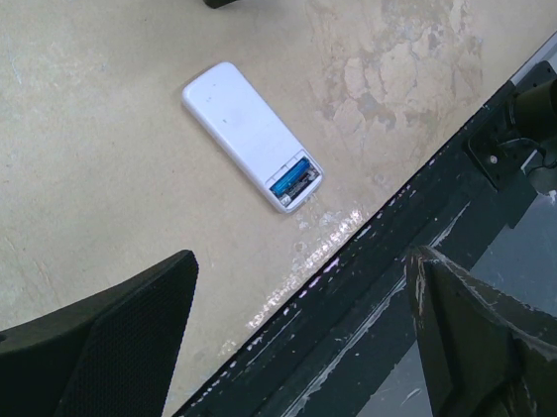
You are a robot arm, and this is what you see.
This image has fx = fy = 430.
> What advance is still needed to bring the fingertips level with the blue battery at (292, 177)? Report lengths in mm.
169 millimeters.
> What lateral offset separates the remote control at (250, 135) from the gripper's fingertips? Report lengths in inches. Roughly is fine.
Left 2 inches.
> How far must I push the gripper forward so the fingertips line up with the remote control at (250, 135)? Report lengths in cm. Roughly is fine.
18 centimeters.
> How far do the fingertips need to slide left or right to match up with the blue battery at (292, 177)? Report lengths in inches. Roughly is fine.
Left 1 inch.
